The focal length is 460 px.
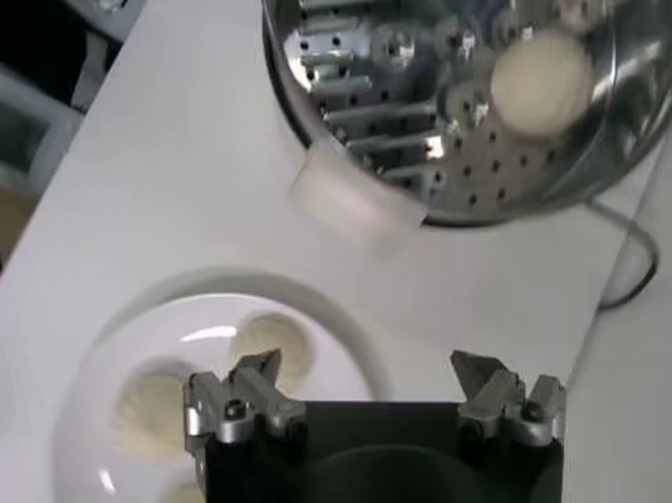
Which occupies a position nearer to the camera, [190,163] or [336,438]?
[336,438]

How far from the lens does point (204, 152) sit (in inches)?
18.59

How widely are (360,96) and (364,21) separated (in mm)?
57

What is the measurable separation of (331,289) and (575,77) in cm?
29.1

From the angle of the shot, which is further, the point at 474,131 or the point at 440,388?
the point at 440,388

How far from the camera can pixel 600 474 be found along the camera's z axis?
19.45 inches

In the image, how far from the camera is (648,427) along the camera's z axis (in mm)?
502

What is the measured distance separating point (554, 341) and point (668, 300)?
0.488 feet

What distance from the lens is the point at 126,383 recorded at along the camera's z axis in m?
0.444

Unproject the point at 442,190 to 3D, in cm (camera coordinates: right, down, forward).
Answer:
(8.3, -4.7, 35.0)

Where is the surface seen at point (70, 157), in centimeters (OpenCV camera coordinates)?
(-26.4, -9.3, 45.6)

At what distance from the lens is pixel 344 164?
28.4 cm

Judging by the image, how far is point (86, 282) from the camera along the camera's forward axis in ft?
1.485

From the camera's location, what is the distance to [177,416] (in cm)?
43.3

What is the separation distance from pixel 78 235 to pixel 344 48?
1.036 ft

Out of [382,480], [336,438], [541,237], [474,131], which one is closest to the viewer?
[382,480]

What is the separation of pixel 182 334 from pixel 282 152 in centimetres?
21.1

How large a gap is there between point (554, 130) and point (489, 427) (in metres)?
0.273

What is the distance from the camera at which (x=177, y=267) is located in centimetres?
46.4

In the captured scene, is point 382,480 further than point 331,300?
No

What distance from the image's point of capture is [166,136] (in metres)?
0.468

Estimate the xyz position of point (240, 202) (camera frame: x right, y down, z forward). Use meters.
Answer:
(-0.099, -0.050, 0.474)

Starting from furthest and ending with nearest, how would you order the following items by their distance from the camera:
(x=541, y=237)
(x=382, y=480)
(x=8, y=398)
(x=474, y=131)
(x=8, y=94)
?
(x=8, y=94) → (x=541, y=237) → (x=8, y=398) → (x=474, y=131) → (x=382, y=480)
